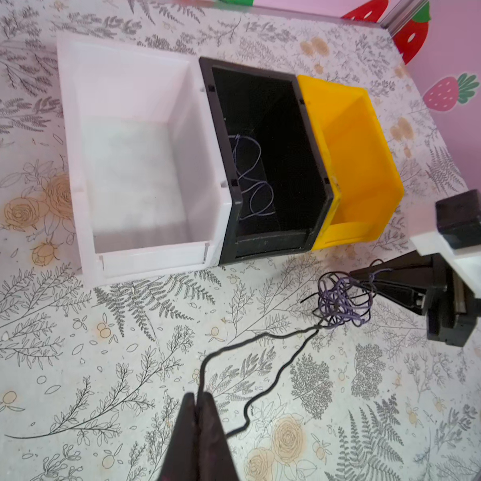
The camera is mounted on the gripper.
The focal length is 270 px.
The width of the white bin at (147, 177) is 119 millimetres.
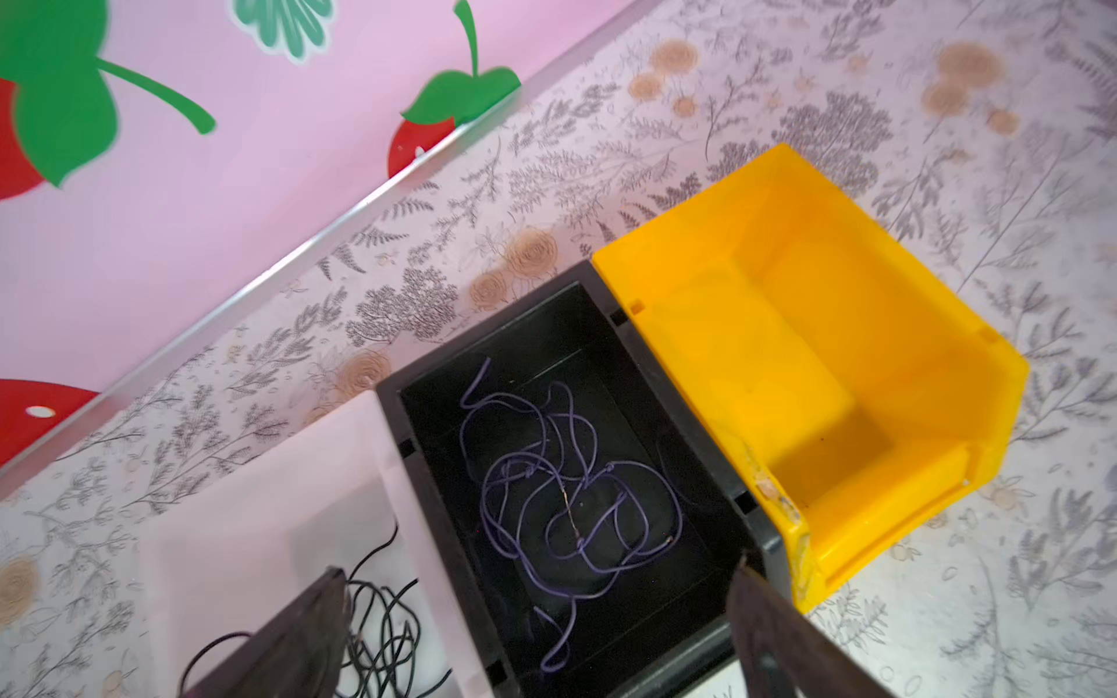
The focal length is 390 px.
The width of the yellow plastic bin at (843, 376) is 115 millimetres.
